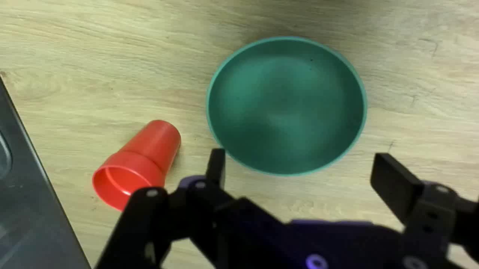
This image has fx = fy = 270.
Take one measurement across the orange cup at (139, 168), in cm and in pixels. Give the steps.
Physical span ≈ 12.3 cm
Endpoints: (103, 200), (179, 134)
Span in the image = √((179 - 103)² + (200 - 134)²) = 101 px
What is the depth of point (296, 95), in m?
0.32
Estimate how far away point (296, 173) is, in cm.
30.1
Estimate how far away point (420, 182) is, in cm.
12.5
